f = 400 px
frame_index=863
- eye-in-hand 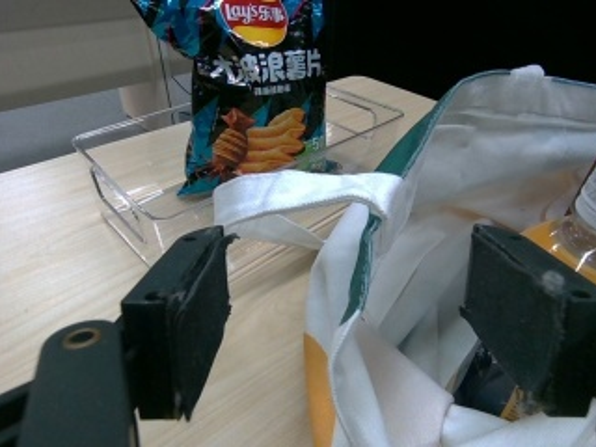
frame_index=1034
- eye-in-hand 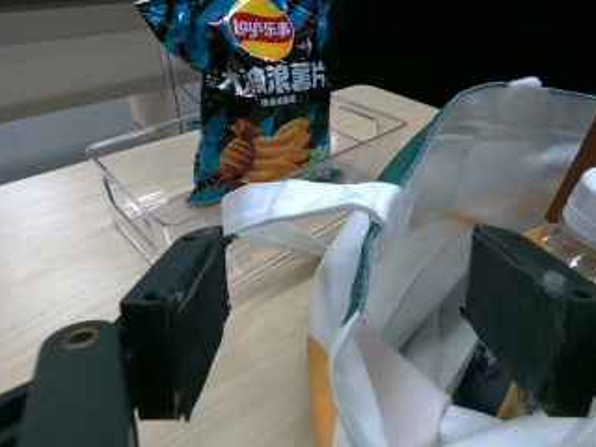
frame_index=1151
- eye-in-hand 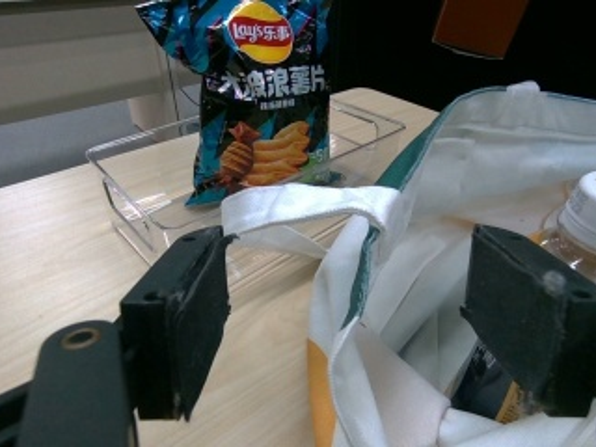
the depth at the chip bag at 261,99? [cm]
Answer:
The camera is 34.0 cm from the chip bag at 261,99.
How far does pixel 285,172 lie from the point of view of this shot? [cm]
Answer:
Approximately 37.6 cm.
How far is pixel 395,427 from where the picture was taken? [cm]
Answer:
I'd estimate 19.2 cm.
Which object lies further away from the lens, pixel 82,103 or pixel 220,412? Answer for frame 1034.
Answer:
Pixel 82,103 is deeper.
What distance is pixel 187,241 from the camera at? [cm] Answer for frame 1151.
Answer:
Pixel 187,241 sits about 9.0 cm away.
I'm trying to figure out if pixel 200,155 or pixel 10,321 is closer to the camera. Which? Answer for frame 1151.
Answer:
pixel 10,321
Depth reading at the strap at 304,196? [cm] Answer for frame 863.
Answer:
About 16.8 cm.
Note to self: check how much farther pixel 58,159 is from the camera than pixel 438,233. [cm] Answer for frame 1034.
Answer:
Pixel 58,159 is farther by 151.0 cm.
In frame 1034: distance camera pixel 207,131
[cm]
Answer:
I'd estimate 36.7 cm.
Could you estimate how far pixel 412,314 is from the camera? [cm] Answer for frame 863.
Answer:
The camera is 27.7 cm from pixel 412,314.
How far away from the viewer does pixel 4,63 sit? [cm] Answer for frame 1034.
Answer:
Somewhere near 130.7 cm.
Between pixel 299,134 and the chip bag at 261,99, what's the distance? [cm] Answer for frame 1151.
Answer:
Around 4.7 cm, point to point.
